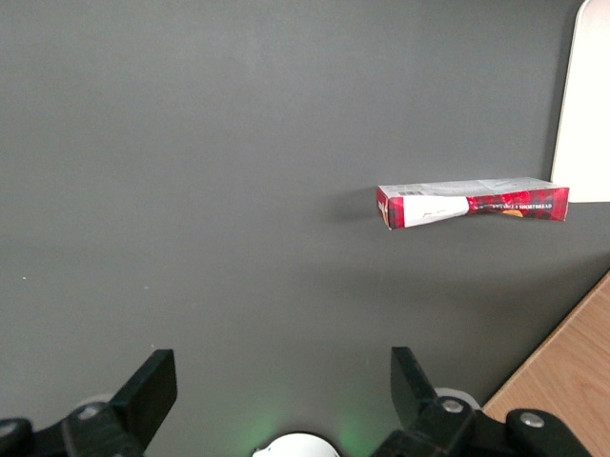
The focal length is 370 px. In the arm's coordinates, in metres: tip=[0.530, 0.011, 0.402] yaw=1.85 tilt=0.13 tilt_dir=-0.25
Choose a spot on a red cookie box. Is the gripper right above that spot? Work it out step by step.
Red cookie box: at (474, 202)
Going straight down, the gripper lands at: (316, 194)
Error right in the picture: about 0.186 m
Error up in the picture: about 0.011 m (as if seen from straight overhead; perspective puts the point's pixel below the landing spot)
Picture right, in the arm's axes = (cos(yaw), sin(yaw)) = (cos(1.85), sin(1.85)) = (-0.276, 0.961)
Picture up, in the arm's axes = (-sin(yaw), cos(yaw)) = (-0.961, -0.276)
Move = error right * picture right + error up * picture up = 0.186 * (-0.276, 0.961) + 0.011 * (-0.961, -0.276) = (-0.062, 0.176) m
New position = tip + move = (0.530, 0.011) + (-0.062, 0.176) = (0.468, 0.187) m
Distance to move = sqrt((-0.062)^2 + 0.176^2) = 0.187 m
Lined up (within 0.02 m)? 0.187 >= 0.02, so no
